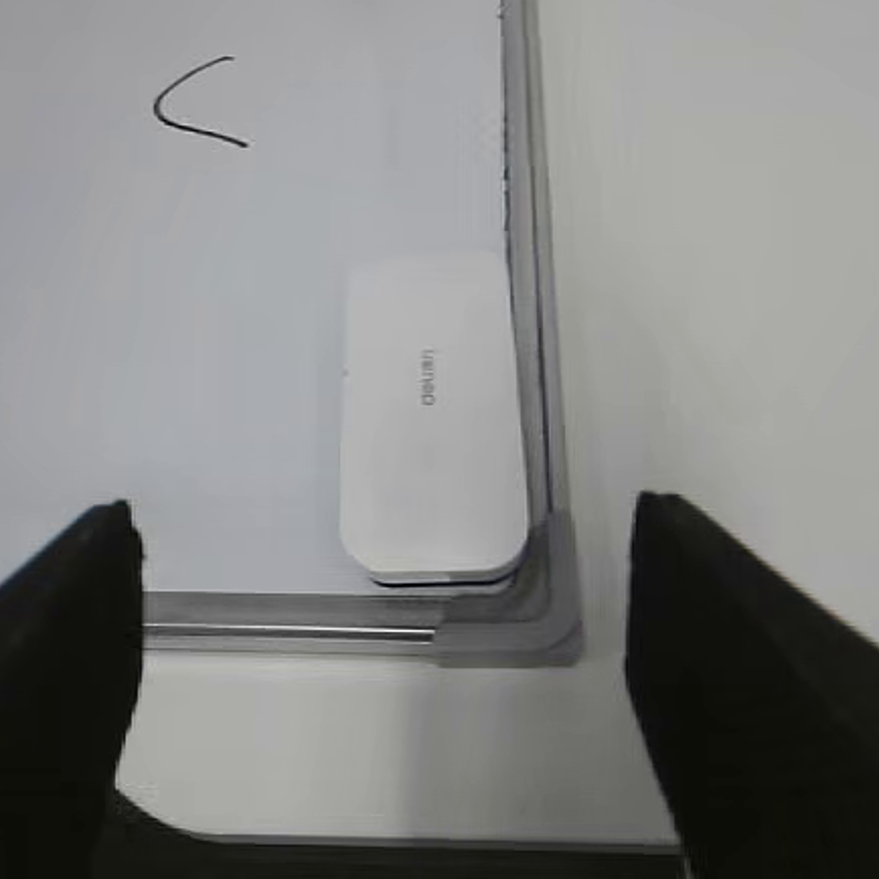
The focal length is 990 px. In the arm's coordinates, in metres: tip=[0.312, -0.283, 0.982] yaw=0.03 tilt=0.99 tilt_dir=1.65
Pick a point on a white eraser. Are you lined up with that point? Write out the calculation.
White eraser: at (432, 444)
Spot straight below the gripper: (423, 816)
Offset right in the picture ≈ 0.007 m
Offset up in the picture ≈ 0.115 m
Picture right, in the arm's axes = (cos(yaw), sin(yaw)) = (cos(0.03), sin(0.03)) = (1.000, 0.030)
Picture up, in the arm's axes = (-sin(yaw), cos(yaw)) = (-0.030, 1.000)
Move = offset right × picture right + offset up × picture up = 0.007 × (1.000, 0.030) + 0.115 × (-0.030, 1.000) = (0.004, 0.115) m
Goal = tip + move = (0.312, -0.283) + (0.004, 0.115) = (0.316, -0.168) m
Distance to move = √(0.004² + 0.115²) = 0.115 m
Lined up (within 0.02 m)? 0.115 ≥ 0.02, so no
